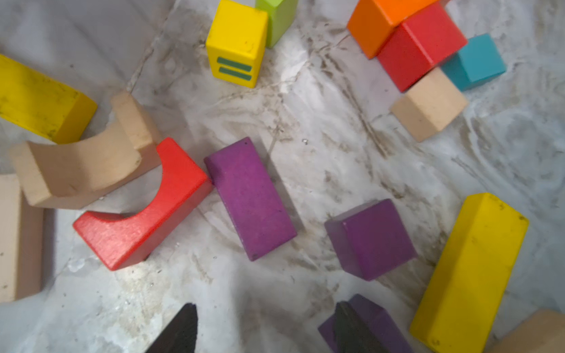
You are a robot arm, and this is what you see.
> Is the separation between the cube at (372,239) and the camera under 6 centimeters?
nope
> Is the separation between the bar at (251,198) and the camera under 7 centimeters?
nope
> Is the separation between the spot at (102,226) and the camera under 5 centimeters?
nope
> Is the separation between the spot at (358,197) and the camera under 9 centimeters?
nope
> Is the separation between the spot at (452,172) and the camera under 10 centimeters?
nope
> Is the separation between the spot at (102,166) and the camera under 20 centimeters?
yep
